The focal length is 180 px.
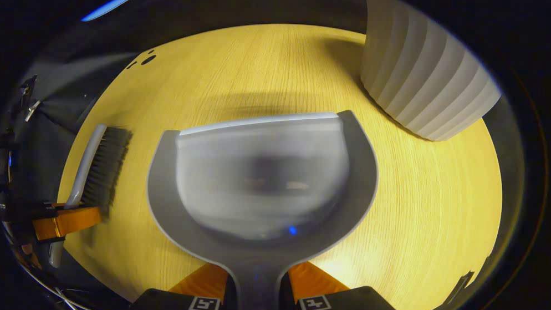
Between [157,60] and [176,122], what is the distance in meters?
0.299

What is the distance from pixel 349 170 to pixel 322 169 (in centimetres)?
2.5

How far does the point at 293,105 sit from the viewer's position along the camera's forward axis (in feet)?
0.653

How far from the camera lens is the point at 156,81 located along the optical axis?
0.256 m

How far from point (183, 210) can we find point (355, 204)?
140 mm

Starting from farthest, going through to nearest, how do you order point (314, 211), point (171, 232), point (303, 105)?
1. point (303, 105)
2. point (314, 211)
3. point (171, 232)

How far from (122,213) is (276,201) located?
0.192m

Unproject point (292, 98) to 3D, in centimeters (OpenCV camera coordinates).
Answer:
(2.2, -7.7, 20.4)

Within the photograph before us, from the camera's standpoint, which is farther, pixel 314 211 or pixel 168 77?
pixel 168 77

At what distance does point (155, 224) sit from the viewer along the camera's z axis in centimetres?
14.2

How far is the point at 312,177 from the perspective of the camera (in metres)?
0.147

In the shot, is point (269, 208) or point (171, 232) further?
point (269, 208)

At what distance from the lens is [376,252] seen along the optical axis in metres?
0.123

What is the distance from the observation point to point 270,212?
13.6 cm

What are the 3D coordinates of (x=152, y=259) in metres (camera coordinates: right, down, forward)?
(-0.129, 0.124, 0.123)

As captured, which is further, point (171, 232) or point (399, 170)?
point (399, 170)

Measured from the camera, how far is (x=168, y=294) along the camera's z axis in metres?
0.046

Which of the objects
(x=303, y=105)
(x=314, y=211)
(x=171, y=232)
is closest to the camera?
(x=171, y=232)

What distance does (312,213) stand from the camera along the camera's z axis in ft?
0.439

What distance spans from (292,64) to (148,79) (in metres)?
0.288

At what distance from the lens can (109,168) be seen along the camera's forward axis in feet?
0.516

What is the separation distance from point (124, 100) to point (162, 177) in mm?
285

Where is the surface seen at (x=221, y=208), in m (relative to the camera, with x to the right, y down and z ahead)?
(-0.045, 0.051, 0.138)
